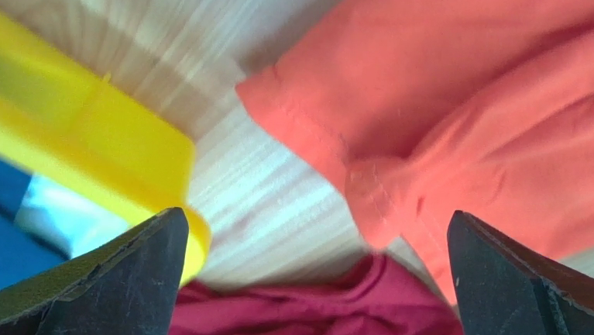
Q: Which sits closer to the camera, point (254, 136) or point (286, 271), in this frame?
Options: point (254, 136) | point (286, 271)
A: point (254, 136)
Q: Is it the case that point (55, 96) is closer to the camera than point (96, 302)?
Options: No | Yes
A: No
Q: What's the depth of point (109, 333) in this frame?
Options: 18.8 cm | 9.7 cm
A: 9.7 cm
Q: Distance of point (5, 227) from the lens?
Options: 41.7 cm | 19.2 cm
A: 19.2 cm
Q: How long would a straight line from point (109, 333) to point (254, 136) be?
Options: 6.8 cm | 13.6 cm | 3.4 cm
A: 13.6 cm
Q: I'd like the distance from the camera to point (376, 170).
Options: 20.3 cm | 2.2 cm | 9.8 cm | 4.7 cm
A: 20.3 cm
